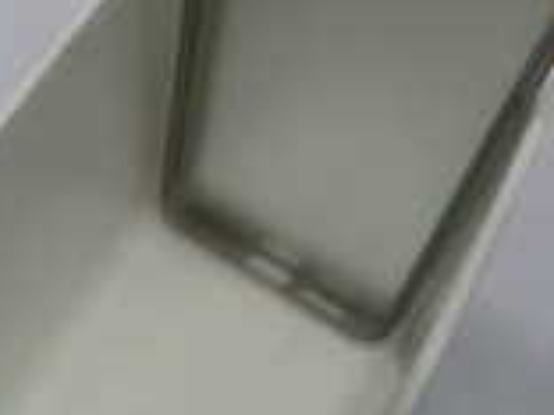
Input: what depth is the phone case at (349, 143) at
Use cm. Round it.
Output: Around 20 centimetres.
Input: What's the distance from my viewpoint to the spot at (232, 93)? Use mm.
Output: Around 206 millimetres.
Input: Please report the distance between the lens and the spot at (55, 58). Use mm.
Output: Around 160 millimetres.
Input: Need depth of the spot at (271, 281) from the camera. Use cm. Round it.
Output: Around 24 centimetres.
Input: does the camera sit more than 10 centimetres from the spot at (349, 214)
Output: Yes.
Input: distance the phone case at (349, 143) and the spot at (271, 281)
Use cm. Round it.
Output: Around 6 centimetres.
